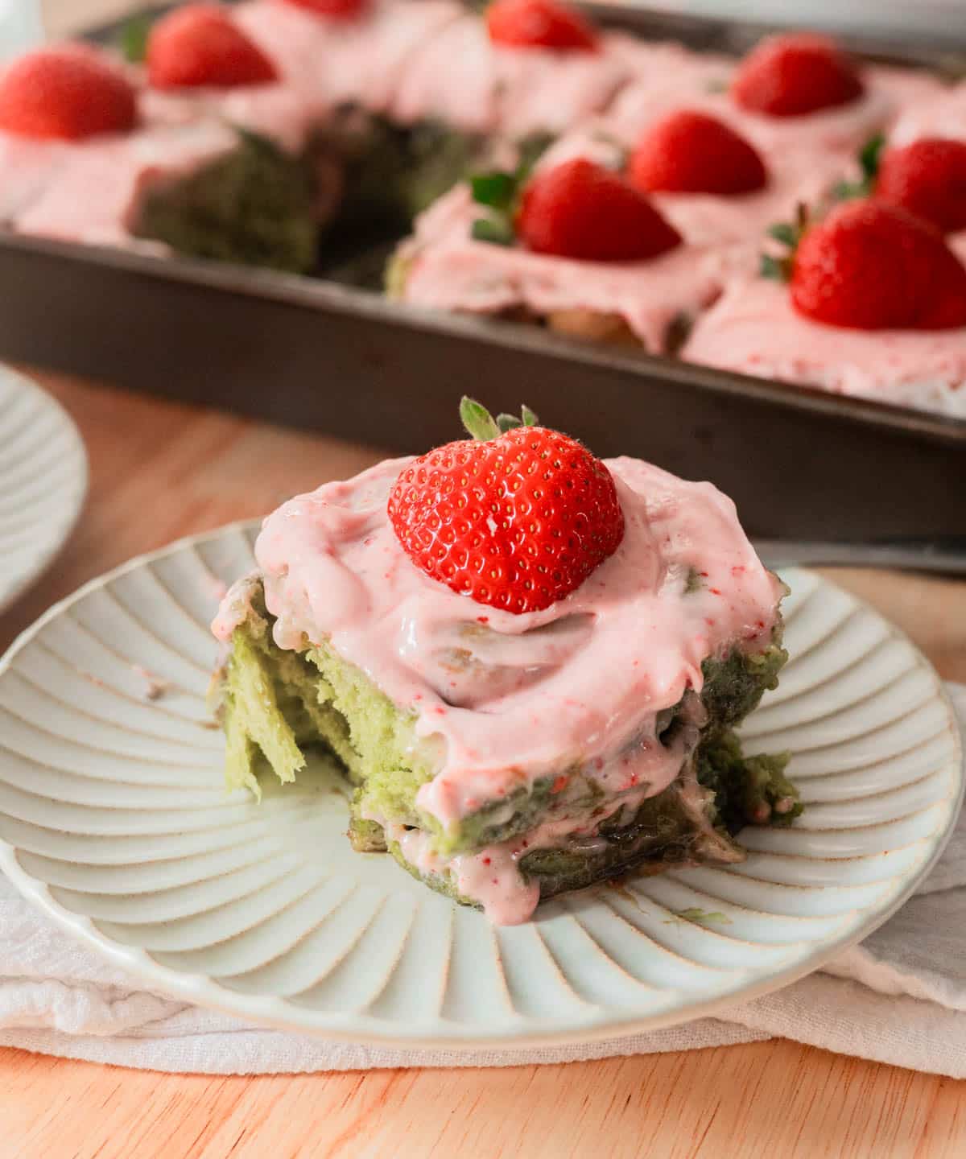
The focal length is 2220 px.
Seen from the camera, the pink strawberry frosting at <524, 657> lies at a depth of 32.8 cm.
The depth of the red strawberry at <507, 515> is 33.4 cm.
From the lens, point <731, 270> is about 49.6 cm away.
